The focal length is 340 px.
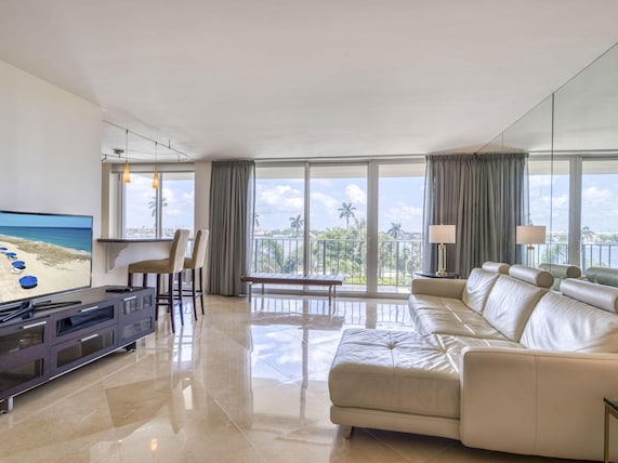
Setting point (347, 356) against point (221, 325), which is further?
point (221, 325)

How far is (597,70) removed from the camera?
2550 millimetres

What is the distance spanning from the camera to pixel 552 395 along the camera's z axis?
157 centimetres

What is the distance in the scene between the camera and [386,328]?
3944mm

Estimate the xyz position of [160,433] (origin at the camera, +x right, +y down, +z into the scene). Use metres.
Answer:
(-0.84, 1.14, 1.90)

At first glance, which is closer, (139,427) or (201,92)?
(139,427)

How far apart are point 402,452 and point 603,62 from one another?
9.85 ft

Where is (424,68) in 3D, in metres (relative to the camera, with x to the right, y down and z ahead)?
(0.90, -1.27, 2.64)

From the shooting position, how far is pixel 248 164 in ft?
19.6

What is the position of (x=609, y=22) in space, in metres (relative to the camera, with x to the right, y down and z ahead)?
(1.83, -1.27, 2.06)

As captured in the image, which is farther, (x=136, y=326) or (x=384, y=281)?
(x=384, y=281)

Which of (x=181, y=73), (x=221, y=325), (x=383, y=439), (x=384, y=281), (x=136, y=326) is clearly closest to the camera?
(x=383, y=439)

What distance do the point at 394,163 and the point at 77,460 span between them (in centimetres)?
538

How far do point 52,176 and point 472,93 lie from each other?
12.9 feet

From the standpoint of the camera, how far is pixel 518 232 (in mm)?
3662

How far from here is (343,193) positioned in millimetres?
6003

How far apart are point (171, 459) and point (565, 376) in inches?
75.7

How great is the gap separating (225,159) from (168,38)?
3.85 meters

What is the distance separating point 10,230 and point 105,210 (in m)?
4.66

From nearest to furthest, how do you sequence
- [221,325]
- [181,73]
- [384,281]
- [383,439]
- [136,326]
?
1. [383,439]
2. [181,73]
3. [136,326]
4. [221,325]
5. [384,281]

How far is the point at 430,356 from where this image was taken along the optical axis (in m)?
2.02

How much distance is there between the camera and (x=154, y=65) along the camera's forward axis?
2.62m

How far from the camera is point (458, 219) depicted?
5.34 m
